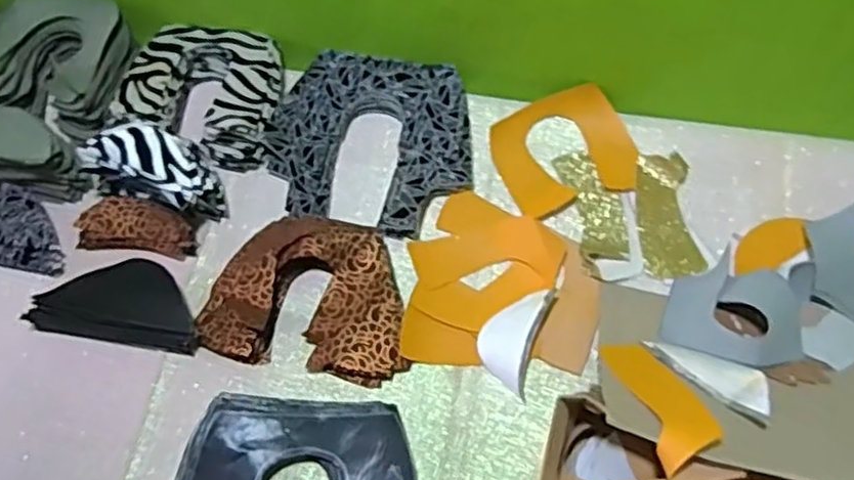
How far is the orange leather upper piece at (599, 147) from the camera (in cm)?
70.1
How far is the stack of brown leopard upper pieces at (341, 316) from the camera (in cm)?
64.4
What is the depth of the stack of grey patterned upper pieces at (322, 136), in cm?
71.4
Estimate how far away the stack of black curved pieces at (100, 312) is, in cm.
65.6
